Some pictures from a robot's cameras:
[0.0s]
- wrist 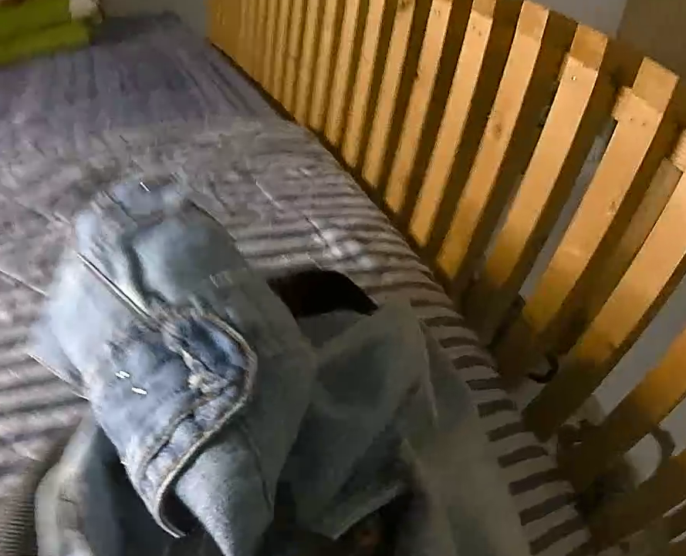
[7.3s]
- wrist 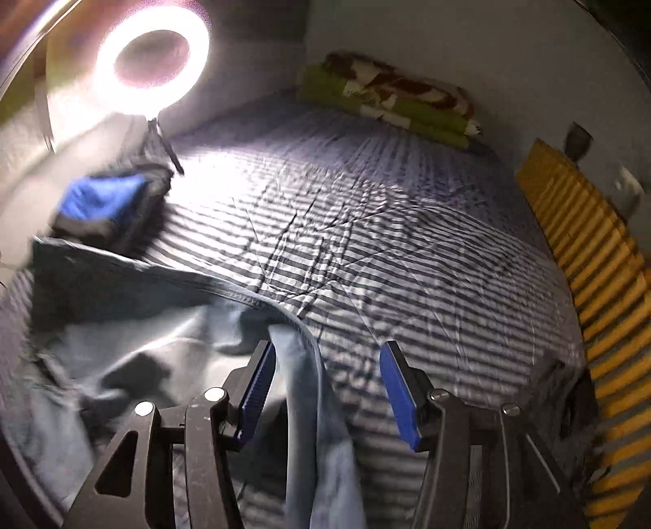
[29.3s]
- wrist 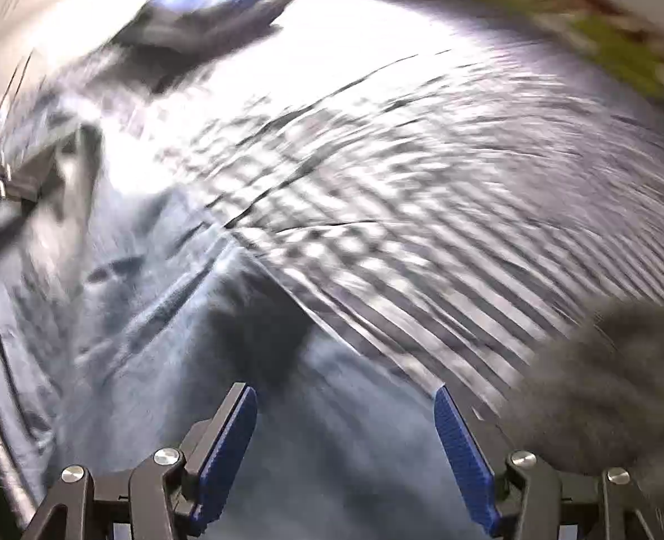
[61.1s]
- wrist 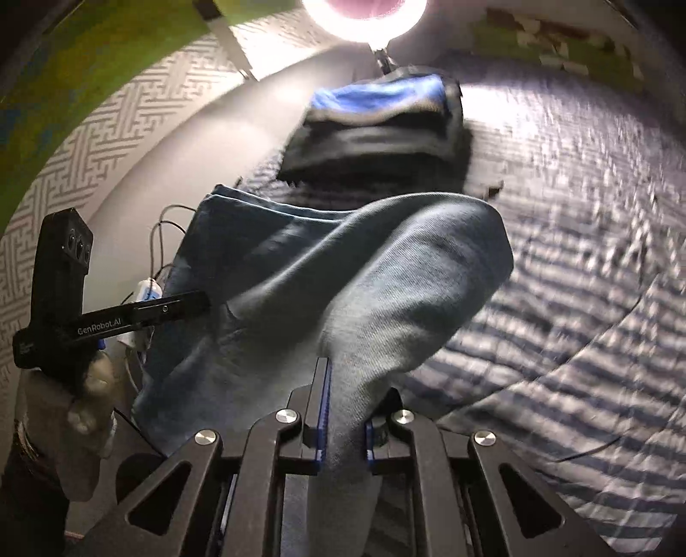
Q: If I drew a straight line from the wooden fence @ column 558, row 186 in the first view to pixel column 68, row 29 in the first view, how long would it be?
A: 1.115 metres
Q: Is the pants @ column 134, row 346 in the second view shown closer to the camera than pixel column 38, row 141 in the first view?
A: Yes
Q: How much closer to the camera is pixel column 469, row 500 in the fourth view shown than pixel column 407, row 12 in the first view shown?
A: 0.389 metres
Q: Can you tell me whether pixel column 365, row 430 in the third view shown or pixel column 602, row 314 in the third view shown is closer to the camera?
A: Pixel column 365, row 430 in the third view shown
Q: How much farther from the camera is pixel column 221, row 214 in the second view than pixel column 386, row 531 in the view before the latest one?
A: 0.258 metres
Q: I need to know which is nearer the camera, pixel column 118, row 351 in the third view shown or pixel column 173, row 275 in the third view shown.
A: Pixel column 118, row 351 in the third view shown
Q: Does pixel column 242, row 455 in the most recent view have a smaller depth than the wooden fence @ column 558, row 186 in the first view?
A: Yes
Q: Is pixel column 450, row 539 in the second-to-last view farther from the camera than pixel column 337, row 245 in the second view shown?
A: No
